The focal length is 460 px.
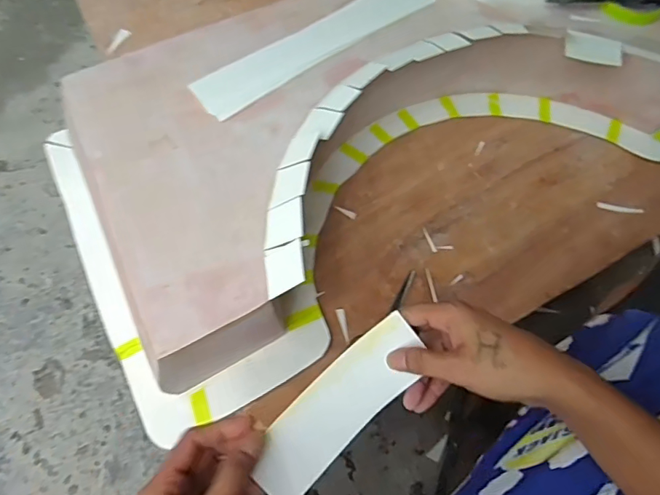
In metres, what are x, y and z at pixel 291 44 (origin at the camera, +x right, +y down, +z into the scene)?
(-0.053, -0.281, 0.608)

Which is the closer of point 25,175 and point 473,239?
point 473,239

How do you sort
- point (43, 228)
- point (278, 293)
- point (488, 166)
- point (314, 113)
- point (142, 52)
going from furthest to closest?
point (43, 228) → point (488, 166) → point (142, 52) → point (314, 113) → point (278, 293)

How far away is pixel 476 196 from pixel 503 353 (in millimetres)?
352

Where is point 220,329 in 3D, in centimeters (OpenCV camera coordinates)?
(-10.6, 7.5, 45.9)

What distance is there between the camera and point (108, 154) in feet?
1.702

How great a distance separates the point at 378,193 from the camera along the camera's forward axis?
66.6 cm

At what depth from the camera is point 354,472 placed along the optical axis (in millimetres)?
755

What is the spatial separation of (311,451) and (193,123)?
37.9cm

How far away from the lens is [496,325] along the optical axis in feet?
1.199

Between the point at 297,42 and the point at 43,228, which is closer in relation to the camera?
the point at 297,42

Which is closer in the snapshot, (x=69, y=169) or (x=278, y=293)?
(x=278, y=293)

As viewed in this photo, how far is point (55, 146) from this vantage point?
0.669 metres

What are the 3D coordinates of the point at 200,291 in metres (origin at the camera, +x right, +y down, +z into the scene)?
(-0.129, 0.041, 0.470)

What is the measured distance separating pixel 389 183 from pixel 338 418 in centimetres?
36.3

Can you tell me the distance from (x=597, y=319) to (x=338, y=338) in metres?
0.283

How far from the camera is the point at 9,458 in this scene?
763 millimetres

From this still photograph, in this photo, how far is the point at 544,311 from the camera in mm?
824

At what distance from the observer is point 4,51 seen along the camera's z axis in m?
1.087

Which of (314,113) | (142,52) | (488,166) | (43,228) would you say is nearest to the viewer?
(314,113)

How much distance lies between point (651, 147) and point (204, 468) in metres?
0.729

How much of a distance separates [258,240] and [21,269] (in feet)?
2.085

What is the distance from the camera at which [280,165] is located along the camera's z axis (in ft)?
1.697
